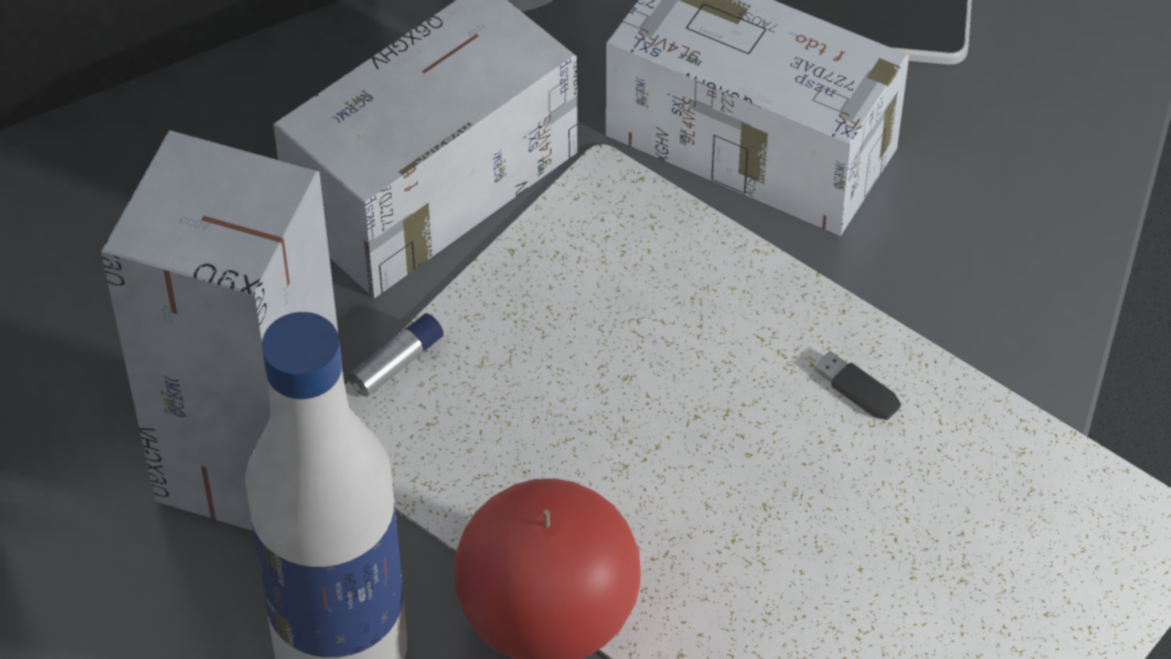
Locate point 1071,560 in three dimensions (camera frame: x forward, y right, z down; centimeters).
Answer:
(136.1, 22.2, 10.6)

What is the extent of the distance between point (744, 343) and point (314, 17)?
1.001ft

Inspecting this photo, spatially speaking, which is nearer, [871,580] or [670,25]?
[871,580]

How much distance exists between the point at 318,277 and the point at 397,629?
158mm

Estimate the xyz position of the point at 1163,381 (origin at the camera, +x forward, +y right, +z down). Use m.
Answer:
(2.396, 0.465, 0.042)

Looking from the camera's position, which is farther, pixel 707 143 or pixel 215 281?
pixel 707 143

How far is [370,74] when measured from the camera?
56.68 inches

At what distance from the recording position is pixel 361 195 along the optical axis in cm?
139.5

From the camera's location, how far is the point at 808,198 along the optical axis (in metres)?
1.465

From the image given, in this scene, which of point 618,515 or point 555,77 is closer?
point 618,515

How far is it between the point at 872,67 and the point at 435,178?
0.219 meters

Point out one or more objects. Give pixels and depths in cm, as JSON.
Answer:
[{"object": "box", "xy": [757, 101], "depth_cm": 143.2}, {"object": "bottle", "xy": [323, 507], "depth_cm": 120.2}]

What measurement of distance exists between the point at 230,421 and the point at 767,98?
0.315 meters

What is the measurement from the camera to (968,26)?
5.078 ft

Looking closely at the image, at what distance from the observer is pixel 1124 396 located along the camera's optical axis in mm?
2387

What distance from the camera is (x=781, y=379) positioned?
4.663 ft

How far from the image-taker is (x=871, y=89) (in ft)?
4.713

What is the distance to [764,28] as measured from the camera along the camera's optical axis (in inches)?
57.47
